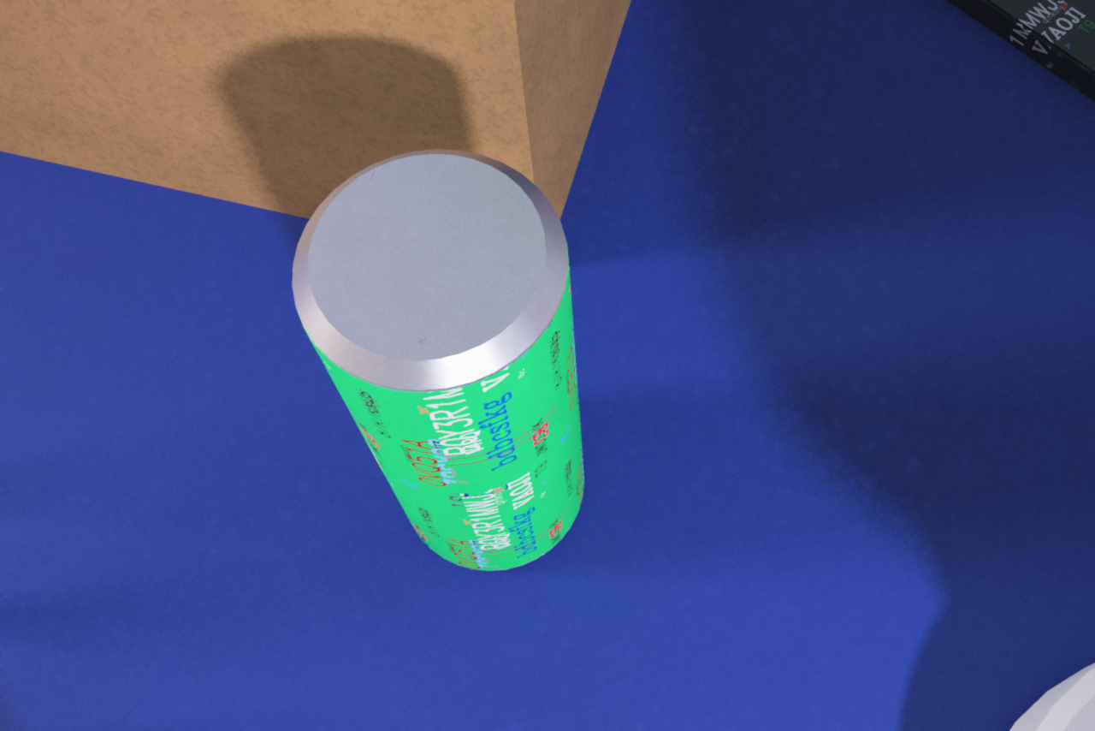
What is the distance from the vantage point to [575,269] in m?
0.36

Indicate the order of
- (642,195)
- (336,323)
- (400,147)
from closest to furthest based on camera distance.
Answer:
(336,323), (400,147), (642,195)

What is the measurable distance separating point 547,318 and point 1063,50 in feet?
0.85

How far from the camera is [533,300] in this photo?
0.671ft

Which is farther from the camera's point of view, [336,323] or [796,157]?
[796,157]

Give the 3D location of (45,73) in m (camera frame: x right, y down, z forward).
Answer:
(-0.152, -0.088, 0.337)

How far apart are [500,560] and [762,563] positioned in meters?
0.07

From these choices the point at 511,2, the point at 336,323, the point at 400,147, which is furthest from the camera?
the point at 400,147

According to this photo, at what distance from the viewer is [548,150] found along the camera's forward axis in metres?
0.33

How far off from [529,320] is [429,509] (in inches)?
3.32

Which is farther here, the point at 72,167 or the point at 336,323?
the point at 72,167

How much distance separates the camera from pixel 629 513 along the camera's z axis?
1.066 ft

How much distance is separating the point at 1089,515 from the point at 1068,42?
164 millimetres

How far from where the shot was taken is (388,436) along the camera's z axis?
0.755ft

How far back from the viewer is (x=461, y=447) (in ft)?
0.75

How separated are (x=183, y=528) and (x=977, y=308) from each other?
25.1 centimetres

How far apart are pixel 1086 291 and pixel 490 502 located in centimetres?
20.8

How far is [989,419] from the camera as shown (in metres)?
0.33

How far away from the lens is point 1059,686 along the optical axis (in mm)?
284

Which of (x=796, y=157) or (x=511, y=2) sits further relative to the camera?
(x=796, y=157)

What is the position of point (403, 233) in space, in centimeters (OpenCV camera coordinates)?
(-2.7, -2.5, 21.2)

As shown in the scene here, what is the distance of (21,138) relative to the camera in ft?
1.25

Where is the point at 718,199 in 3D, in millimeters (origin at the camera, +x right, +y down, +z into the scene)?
(56, -55, 369)
